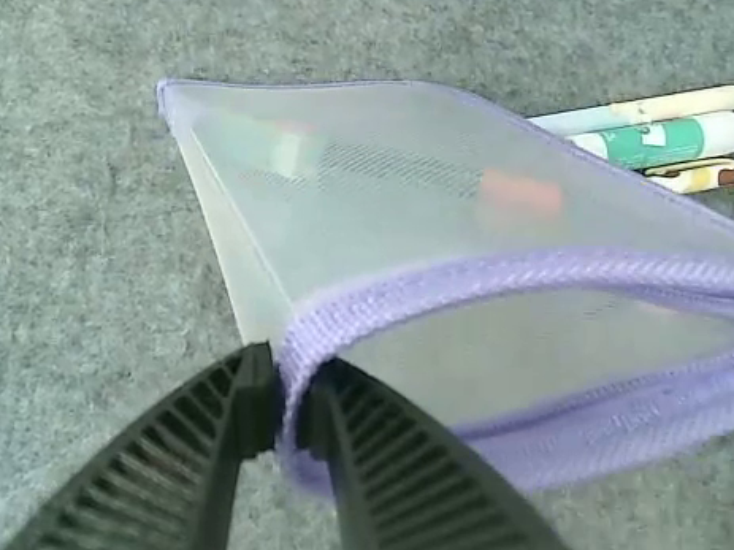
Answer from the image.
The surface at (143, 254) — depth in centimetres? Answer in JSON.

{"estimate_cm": 29.0}

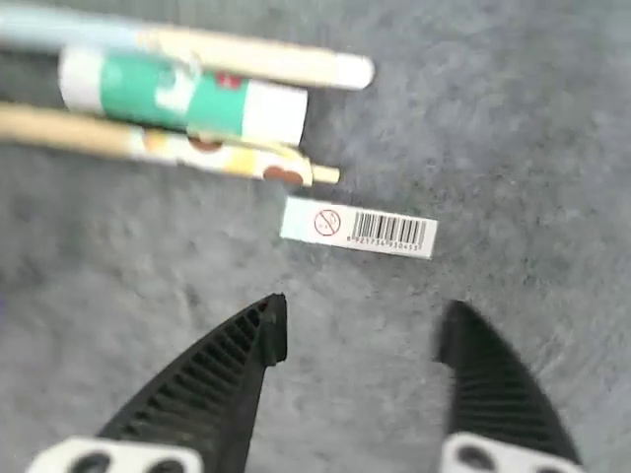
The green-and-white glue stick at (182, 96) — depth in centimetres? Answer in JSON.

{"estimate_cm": 15.5}

